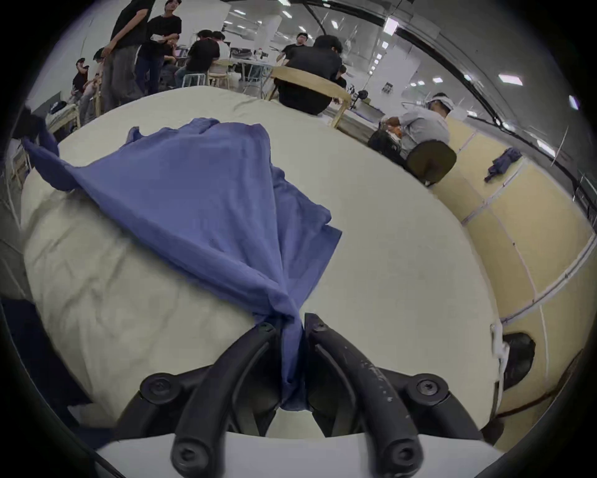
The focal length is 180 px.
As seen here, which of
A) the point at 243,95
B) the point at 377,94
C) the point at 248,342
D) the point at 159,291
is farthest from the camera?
the point at 377,94

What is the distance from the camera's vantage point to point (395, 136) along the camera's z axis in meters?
1.30

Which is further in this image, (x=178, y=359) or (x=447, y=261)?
(x=447, y=261)

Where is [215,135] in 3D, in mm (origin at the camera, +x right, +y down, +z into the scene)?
(-156, -194, 268)

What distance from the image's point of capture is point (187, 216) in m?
0.17

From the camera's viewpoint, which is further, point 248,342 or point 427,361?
point 427,361

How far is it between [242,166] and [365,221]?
252 mm

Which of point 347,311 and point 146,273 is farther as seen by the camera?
point 347,311

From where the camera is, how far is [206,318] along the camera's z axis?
15.1cm

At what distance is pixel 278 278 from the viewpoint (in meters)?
0.17

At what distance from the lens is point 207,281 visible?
0.488 feet

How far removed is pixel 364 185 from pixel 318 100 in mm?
876

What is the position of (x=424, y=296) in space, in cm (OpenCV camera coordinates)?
(24.9, 11.2, 27.9)

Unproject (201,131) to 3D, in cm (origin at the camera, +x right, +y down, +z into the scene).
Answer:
(-19.7, -21.8, 27.7)

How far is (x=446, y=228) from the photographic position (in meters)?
0.57

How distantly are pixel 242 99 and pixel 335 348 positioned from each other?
37.44 inches

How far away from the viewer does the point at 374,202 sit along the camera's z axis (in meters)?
0.41

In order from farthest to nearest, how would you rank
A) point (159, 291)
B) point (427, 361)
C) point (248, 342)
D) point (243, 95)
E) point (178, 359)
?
1. point (243, 95)
2. point (427, 361)
3. point (159, 291)
4. point (178, 359)
5. point (248, 342)

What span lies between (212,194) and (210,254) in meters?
0.10

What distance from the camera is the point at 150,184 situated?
0.17 meters

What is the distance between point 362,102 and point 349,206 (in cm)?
583.1

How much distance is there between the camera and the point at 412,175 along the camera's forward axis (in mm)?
1191

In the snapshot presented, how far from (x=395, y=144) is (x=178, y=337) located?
5.560 ft
